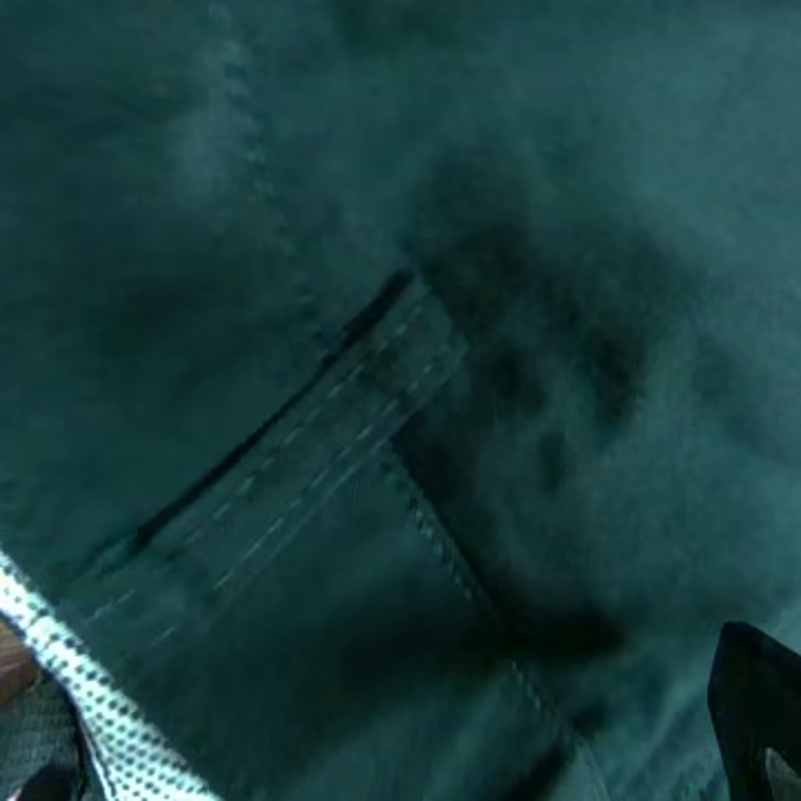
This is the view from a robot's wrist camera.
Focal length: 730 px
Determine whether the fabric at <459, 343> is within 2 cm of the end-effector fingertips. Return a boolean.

False

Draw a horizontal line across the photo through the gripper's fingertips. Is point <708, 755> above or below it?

Below

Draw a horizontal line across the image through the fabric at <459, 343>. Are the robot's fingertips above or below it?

Below

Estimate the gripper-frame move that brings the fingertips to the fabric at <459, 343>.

Right: 0.6 cm; up: 3.6 cm; forward: 2.1 cm

